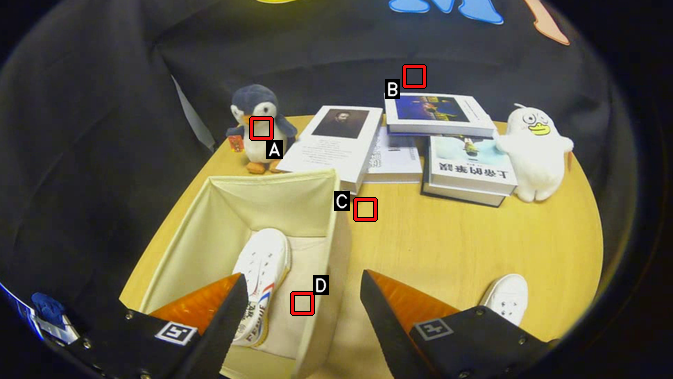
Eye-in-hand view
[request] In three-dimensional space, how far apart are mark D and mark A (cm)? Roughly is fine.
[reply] 40 centimetres
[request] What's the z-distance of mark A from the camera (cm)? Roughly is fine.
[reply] 46 centimetres
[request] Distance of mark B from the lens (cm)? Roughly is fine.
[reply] 62 centimetres
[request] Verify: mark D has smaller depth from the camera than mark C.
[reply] Yes
